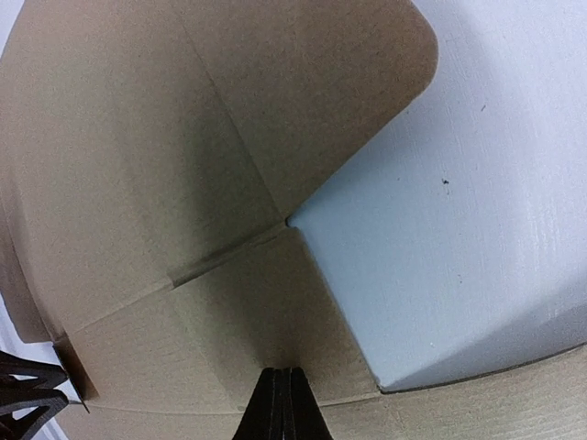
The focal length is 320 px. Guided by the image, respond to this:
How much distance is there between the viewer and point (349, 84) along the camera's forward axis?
0.072 m

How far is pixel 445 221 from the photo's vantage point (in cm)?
6.9

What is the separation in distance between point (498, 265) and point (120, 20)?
161mm

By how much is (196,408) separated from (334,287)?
0.317 ft

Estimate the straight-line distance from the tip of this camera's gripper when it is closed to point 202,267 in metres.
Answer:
0.047

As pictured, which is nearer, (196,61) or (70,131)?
(196,61)

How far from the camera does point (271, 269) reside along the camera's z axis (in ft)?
0.301

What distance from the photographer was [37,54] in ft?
0.471

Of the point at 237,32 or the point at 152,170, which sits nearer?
the point at 237,32

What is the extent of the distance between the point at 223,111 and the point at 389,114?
4.8cm

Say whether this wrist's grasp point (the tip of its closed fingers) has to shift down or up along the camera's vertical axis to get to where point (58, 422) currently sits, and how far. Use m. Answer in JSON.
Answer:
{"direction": "down", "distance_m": 0.229}

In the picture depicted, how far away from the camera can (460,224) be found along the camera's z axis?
6.8 cm

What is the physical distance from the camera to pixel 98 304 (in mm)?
144

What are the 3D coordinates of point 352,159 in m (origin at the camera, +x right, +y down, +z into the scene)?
(0.016, -0.015, 0.076)

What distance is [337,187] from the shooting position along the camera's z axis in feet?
0.259

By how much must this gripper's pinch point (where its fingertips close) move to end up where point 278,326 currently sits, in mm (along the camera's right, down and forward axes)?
(-2, -19, 1)

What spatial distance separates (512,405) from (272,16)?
0.443 ft

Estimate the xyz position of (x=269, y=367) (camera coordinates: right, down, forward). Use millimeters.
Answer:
(-6, 50, 100)

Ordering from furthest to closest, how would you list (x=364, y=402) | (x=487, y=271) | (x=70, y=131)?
(x=70, y=131) → (x=364, y=402) → (x=487, y=271)

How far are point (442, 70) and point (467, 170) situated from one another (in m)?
0.025

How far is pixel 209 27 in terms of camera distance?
3.38 inches

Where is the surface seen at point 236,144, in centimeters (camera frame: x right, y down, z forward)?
(-1.5, -2.2, 8.9)

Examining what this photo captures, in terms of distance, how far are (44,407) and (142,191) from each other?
0.648ft

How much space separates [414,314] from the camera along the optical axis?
0.250ft

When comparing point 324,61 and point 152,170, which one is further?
point 152,170

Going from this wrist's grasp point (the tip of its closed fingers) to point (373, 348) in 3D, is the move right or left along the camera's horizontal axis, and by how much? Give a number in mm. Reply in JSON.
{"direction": "right", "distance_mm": 25}

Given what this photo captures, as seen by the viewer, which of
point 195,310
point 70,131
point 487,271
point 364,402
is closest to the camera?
point 487,271
